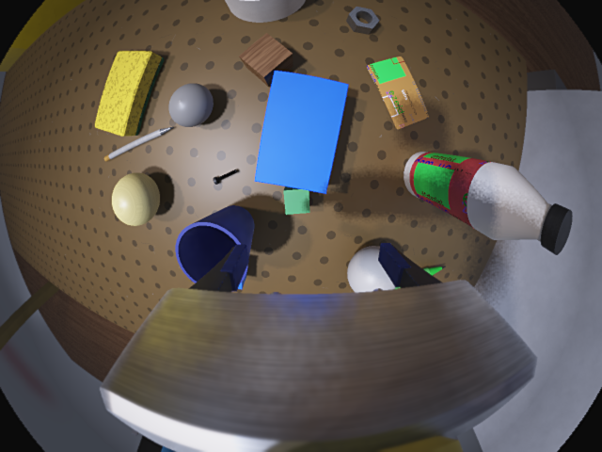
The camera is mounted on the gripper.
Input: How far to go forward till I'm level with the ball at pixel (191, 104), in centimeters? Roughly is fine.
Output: Something like 8 cm.
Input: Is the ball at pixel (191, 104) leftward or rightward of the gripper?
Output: Looks like left.
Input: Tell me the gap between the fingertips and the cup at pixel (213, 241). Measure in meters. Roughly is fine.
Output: 0.16 m.
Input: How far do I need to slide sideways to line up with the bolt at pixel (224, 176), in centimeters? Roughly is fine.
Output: Estimate: 10 cm left.
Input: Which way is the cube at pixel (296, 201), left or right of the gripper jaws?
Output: I'd say left.
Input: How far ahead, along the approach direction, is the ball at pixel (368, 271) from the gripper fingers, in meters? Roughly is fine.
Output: I'd say 0.07 m.
